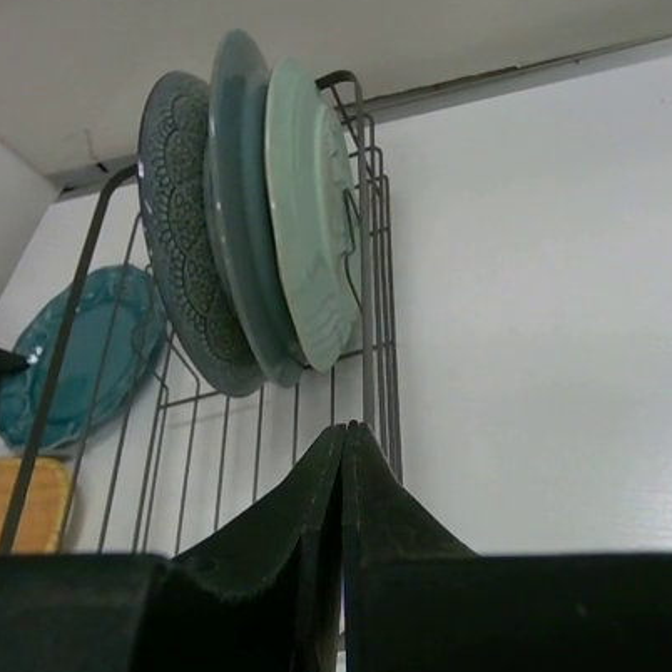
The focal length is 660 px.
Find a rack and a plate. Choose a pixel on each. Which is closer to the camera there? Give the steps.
Rack: at (191, 453), depth ≈ 51.7 cm
Plate: at (173, 139), depth ≈ 36.1 cm
Compare the depths: 36.1 < 51.7
Closer to the camera: plate
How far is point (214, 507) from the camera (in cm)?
48.1
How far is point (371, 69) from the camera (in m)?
0.640
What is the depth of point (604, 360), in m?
0.403
